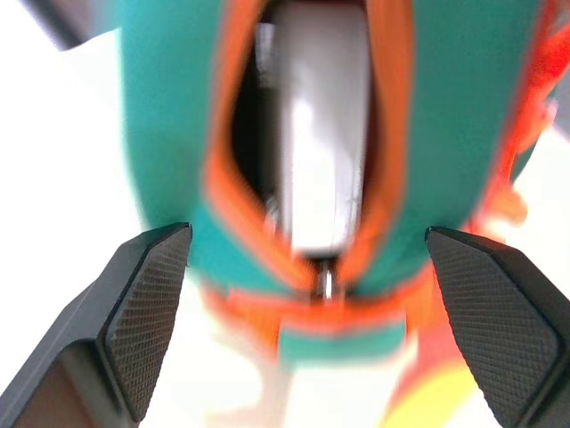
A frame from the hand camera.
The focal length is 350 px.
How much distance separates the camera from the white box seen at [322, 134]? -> roughly 8.4 cm
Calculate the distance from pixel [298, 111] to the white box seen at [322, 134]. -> roughly 0.8 cm
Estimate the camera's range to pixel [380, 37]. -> roughly 7.3 cm
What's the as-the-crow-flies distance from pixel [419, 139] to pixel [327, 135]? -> roughly 2.2 cm
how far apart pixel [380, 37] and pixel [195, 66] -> roughly 4.1 cm
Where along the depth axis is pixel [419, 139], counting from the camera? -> roughly 8.3 cm
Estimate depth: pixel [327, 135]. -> roughly 8.4 cm
